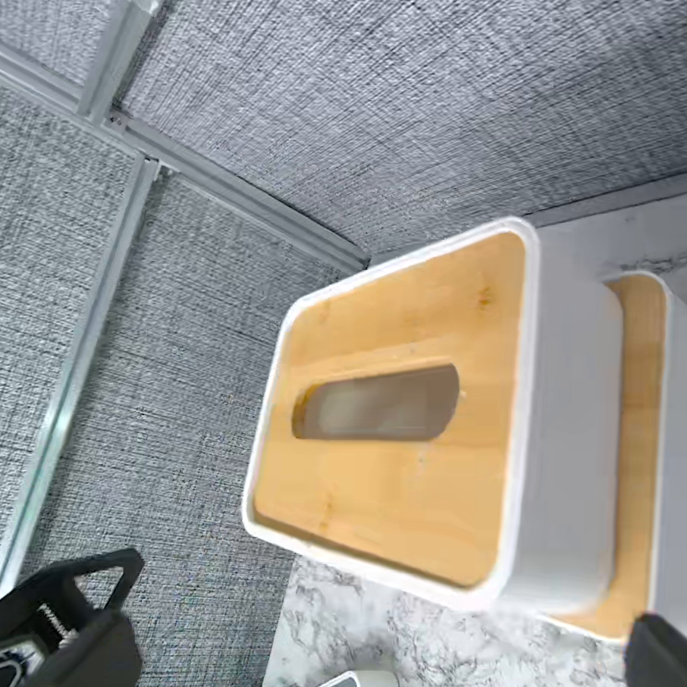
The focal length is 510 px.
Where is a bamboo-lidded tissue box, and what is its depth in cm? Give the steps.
Position in the image: (434, 456)
Opposite edges: (425, 597), (440, 242)
Size in the image = √((440 − 425)² + (597 − 242)²) = 355 px
True size ≈ 12.5 cm
Distance from the camera = focal length × true size ÷ size in the image = 510 × 12.5 ÷ 355 = 18.0 cm
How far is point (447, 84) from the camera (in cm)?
50.1
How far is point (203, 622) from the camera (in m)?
0.826
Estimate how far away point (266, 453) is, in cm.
27.3
